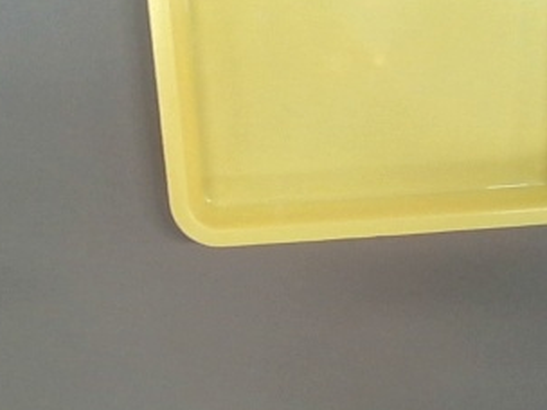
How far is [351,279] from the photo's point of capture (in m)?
0.57

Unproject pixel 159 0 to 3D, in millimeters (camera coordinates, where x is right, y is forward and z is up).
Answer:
(-81, 492, 145)

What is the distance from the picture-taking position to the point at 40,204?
21.83 inches

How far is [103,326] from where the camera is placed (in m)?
0.58

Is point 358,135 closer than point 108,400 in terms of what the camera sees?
Yes

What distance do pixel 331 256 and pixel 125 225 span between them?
0.551 ft

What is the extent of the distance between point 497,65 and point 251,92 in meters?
0.19

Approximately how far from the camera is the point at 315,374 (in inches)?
23.46

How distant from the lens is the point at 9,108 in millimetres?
535

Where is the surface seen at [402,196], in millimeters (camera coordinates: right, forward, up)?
(104, 558, 7)

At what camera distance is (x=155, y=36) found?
0.50 m

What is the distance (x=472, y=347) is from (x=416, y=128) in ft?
0.65

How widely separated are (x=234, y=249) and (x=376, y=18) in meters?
0.21

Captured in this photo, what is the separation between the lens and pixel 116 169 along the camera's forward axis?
21.57 inches

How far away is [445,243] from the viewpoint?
566 mm

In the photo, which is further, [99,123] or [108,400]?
[108,400]

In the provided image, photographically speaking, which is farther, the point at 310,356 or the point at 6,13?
the point at 310,356

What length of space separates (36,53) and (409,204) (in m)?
0.31

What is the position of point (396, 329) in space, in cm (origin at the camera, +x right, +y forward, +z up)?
(10.4, 58.6, -10.5)

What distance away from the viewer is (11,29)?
1.704 ft

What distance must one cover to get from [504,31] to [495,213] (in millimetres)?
141
